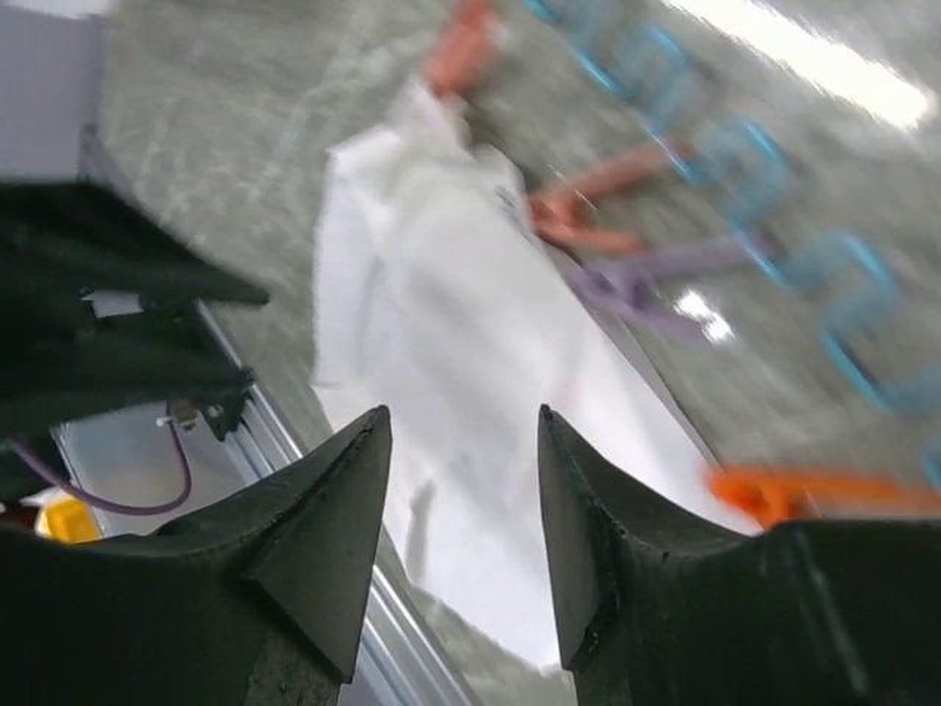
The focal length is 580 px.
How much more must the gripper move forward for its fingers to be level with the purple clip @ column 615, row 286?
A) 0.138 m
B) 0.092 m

B

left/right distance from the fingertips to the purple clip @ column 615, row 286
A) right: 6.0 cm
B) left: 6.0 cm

A

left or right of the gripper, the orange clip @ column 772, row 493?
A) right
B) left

A

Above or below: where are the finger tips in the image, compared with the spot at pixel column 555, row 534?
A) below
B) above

B

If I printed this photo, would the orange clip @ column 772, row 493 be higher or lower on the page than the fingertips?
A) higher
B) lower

B

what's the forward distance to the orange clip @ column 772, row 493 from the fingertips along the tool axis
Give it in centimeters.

1.0 cm

